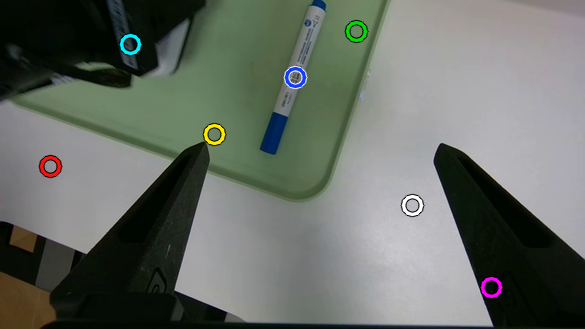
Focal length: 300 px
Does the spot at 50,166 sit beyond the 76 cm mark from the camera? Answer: No.
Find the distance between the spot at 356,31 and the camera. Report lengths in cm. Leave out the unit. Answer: 27
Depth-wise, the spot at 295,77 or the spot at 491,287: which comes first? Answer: spot at 491,287
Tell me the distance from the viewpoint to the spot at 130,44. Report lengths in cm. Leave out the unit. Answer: 17
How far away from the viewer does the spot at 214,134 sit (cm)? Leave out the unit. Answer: 30
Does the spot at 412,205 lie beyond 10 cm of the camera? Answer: Yes.
